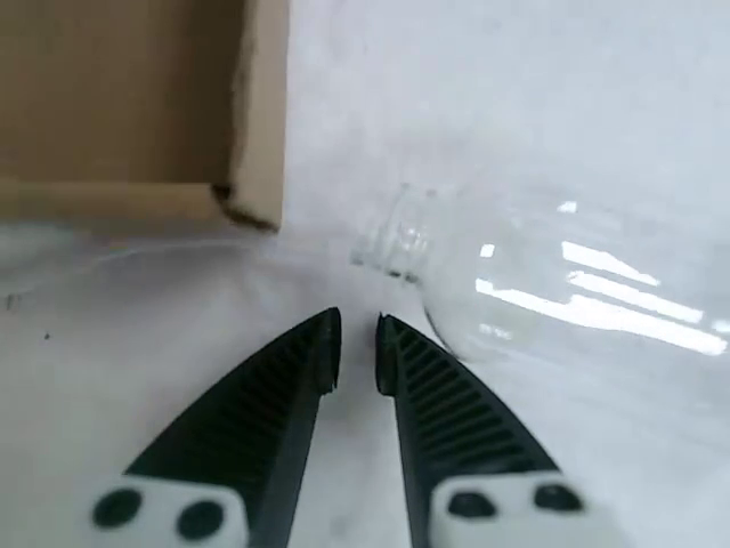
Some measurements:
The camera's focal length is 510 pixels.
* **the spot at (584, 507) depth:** 0.076 m
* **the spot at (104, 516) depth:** 0.073 m
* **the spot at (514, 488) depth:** 0.079 m
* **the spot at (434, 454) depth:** 0.091 m
